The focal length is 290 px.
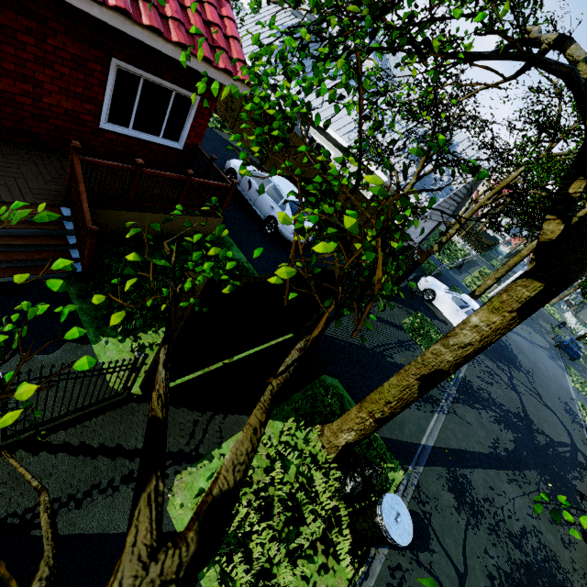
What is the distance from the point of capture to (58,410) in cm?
391

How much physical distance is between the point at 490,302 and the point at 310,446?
13.3 feet

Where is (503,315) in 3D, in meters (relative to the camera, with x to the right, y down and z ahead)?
(2.68, 0.27, 3.73)

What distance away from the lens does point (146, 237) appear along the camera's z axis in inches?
52.9

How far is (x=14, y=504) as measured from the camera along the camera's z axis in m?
3.16

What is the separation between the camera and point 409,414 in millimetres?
8156

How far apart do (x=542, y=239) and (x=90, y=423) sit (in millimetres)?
6330

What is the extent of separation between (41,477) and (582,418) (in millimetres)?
23721

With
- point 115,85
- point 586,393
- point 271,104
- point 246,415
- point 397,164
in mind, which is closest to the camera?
point 271,104

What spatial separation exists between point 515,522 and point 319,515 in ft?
20.2

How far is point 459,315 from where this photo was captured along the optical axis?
571 inches

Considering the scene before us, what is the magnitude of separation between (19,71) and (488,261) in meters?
52.9

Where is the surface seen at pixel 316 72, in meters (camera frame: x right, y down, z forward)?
(0.24, -2.23, 2.97)

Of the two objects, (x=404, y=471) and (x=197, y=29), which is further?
(x=404, y=471)

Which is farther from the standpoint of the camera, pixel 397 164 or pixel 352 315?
pixel 397 164

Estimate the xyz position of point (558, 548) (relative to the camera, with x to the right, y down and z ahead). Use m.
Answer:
(6.90, 6.66, 7.65)

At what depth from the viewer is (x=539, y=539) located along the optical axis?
24.6ft

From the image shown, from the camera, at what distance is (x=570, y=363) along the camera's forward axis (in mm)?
24969

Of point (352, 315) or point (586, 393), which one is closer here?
point (352, 315)

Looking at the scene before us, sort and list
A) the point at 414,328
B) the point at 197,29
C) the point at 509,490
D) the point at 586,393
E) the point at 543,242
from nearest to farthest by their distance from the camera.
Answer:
1. the point at 197,29
2. the point at 543,242
3. the point at 509,490
4. the point at 414,328
5. the point at 586,393

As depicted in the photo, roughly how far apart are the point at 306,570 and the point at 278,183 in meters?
10.1

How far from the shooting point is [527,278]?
355 centimetres

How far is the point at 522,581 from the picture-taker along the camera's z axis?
6277 mm
